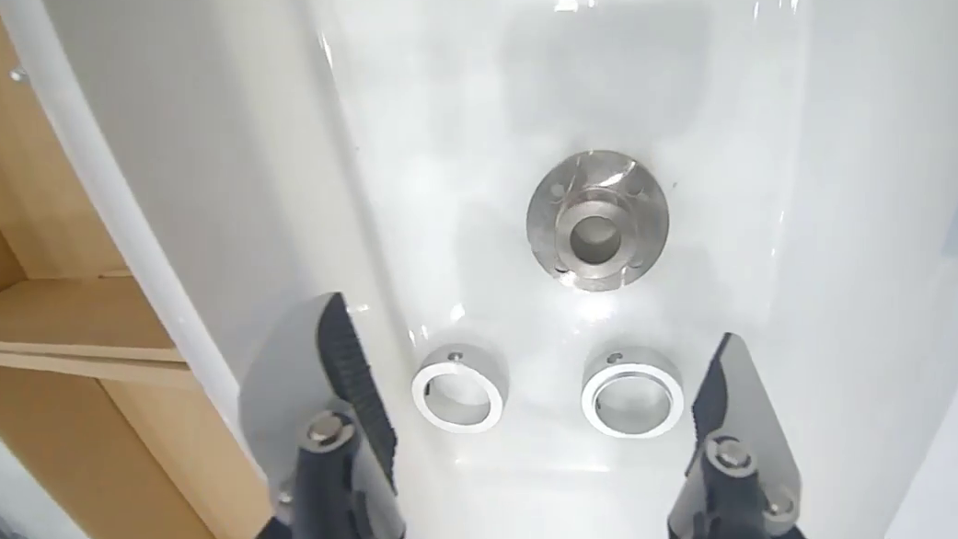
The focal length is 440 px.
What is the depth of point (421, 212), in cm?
19.3
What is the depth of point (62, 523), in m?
2.177
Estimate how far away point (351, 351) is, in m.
0.116
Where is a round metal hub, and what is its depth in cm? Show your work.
Location: (596, 222)
Edges: (547, 272), (647, 171)
Size in the image = √((647 - 547)² + (272 - 171)²) = 142 px
True size ≈ 5.5 cm
Distance from the camera = focal length × true size / size in the image = 440 × 5.5 / 142 = 17.0 cm
